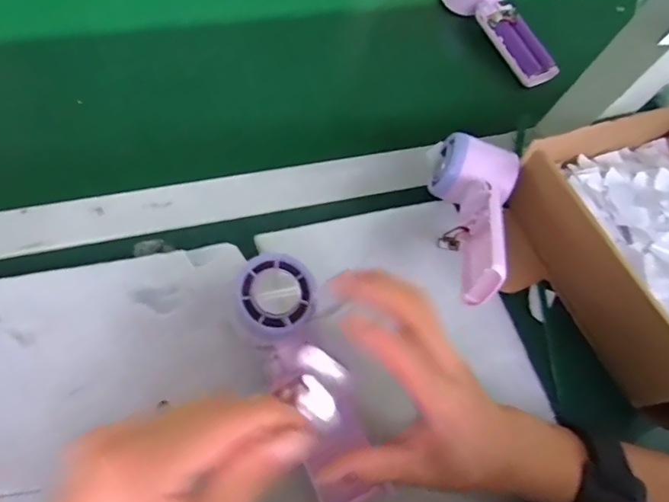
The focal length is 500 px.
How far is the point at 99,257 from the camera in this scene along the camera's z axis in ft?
1.191

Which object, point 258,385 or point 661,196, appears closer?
point 258,385

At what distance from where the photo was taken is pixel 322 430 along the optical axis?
0.760ft

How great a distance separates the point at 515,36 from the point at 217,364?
0.455 metres

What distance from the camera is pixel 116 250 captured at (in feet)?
1.214

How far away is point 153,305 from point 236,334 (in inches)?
2.66

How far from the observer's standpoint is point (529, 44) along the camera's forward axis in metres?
0.543

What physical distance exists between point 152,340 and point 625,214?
1.279ft

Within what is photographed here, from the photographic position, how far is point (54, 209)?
372 millimetres

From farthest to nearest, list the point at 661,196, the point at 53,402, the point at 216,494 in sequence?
the point at 661,196, the point at 53,402, the point at 216,494

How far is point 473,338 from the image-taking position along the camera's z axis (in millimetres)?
414

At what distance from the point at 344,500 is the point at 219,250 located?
0.638 ft

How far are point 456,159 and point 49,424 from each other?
14.03 inches

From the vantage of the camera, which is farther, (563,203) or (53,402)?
(563,203)

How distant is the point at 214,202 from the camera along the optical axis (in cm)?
40.9

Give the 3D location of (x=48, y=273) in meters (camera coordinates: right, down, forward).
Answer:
(-0.214, 0.017, 0.345)

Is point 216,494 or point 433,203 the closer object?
point 216,494

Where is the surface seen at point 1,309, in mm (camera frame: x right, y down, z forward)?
(-235, 42, 322)

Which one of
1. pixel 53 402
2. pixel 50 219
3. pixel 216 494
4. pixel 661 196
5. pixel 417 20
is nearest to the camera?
pixel 216 494

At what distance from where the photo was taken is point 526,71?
53.3cm

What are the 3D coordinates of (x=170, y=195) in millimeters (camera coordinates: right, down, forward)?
(-140, -47, 402)

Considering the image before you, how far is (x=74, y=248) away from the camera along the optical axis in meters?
0.361

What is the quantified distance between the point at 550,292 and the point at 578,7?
42.0cm
